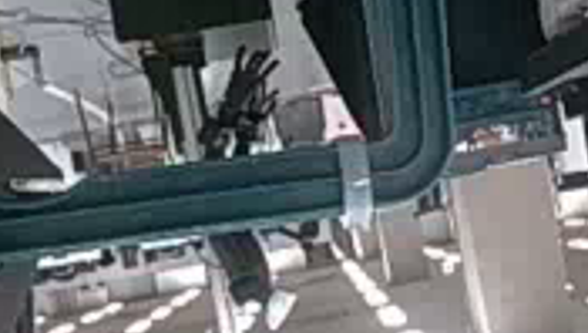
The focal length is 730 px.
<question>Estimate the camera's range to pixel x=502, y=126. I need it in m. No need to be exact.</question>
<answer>roughly 2.3 metres</answer>
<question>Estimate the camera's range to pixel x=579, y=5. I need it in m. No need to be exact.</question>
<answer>roughly 1.9 metres</answer>
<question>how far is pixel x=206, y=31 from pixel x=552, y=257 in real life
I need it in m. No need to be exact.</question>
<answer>roughly 4.4 metres</answer>
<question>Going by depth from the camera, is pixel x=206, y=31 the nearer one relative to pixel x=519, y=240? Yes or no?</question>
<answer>yes</answer>
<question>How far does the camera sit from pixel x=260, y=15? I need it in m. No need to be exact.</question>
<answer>roughly 2.6 metres</answer>
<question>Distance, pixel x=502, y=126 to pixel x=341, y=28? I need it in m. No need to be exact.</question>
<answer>roughly 0.9 metres</answer>
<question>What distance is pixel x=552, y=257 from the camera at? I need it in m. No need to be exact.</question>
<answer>roughly 6.1 metres</answer>
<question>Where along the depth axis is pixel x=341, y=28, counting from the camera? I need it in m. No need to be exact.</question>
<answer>roughly 3.0 metres</answer>
